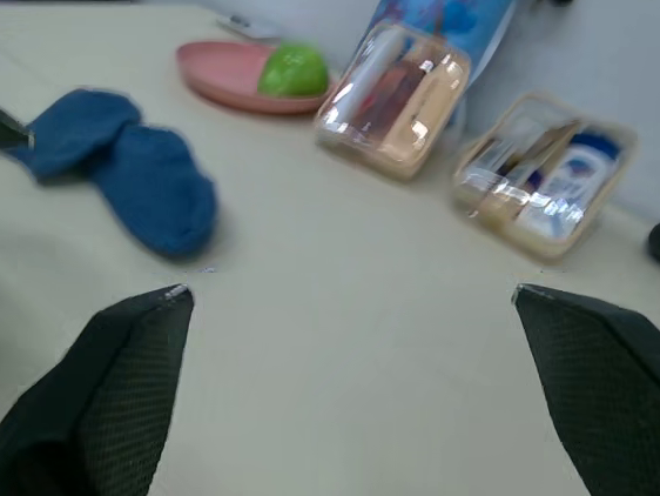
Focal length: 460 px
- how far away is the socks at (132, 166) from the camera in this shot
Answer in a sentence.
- The estimated depth of the socks at (132, 166) from the camera is 0.345 m.
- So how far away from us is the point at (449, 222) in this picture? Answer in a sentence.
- Judging by eye, the point at (449, 222) is 0.435 m from the camera.
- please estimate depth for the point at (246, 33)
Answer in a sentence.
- The range from the camera to the point at (246, 33) is 0.757 m.
